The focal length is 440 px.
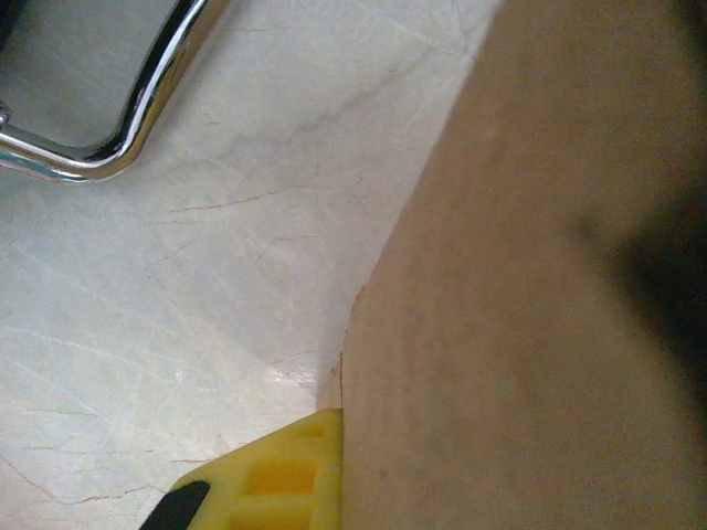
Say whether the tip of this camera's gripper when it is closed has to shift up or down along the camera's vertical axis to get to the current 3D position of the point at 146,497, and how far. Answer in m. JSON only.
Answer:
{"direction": "down", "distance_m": 0.056}

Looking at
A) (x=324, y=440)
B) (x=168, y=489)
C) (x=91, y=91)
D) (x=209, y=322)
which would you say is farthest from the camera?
(x=168, y=489)

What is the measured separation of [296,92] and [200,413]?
115 mm

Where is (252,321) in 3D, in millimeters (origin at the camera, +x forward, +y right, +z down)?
(146, -32, 19)

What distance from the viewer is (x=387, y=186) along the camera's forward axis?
0.437 ft

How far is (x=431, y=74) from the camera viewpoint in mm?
123

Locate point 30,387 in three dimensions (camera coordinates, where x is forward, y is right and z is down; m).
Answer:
(0.150, -0.111, 0.042)

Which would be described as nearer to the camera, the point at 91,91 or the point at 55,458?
the point at 91,91

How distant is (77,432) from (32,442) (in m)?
0.017

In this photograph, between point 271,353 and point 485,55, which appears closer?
point 485,55

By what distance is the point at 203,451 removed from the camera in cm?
16.3

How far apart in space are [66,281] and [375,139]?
10.7 centimetres

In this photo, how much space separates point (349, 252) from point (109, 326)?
0.084 m

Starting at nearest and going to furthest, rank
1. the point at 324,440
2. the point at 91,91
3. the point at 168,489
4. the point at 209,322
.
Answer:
the point at 324,440
the point at 91,91
the point at 209,322
the point at 168,489

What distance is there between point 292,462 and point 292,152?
0.088 m

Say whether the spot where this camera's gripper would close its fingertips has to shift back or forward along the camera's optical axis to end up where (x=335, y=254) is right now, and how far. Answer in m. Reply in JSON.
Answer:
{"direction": "forward", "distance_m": 0.047}

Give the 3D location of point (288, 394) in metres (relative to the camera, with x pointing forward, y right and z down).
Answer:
(0.156, -0.021, 0.046)

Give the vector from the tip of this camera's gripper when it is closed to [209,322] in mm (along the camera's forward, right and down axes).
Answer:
(52, -47, -16)

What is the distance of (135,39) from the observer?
0.378 feet

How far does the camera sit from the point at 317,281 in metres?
0.142

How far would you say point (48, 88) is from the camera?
11.8 cm

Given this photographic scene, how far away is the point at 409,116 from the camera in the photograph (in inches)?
4.98

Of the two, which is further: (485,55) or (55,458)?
(55,458)

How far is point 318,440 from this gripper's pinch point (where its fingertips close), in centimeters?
2.0

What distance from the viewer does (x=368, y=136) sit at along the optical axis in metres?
0.128

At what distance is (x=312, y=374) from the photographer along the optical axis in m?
0.154

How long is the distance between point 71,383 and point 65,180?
77 millimetres
